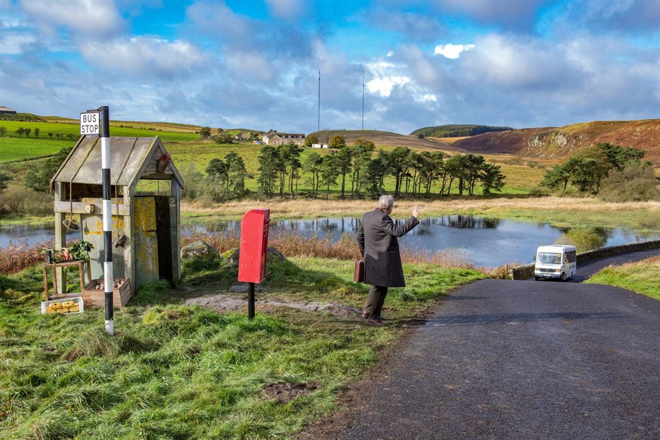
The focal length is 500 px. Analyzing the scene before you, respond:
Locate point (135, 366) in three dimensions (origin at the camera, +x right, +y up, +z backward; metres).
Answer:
(-2.12, -1.61, -5.42)

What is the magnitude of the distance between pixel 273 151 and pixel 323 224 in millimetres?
31612

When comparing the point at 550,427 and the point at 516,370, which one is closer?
the point at 550,427

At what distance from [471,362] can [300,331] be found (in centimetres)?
242

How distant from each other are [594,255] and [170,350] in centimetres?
3370

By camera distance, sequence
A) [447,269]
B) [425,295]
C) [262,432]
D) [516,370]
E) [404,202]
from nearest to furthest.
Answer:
[262,432], [516,370], [425,295], [447,269], [404,202]

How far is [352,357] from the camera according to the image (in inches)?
239

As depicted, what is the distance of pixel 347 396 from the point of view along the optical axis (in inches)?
196

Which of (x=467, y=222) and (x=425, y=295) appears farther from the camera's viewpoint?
(x=467, y=222)

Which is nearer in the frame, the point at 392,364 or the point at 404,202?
the point at 392,364

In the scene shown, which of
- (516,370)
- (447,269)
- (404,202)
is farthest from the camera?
(404,202)

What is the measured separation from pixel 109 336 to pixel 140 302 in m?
2.70

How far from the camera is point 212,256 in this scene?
12.5m

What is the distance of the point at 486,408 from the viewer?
4766 millimetres

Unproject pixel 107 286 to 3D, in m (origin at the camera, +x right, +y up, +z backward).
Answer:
(-2.89, -0.86, -6.45)

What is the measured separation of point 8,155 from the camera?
74625 mm

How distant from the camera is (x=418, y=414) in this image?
457 cm

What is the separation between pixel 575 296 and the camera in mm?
11664

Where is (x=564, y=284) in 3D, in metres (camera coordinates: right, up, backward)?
(7.40, -2.03, -15.62)

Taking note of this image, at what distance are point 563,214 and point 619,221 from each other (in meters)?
7.11

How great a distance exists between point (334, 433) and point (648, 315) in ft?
27.4

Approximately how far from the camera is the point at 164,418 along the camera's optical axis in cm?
432

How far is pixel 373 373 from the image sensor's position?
5.67 meters
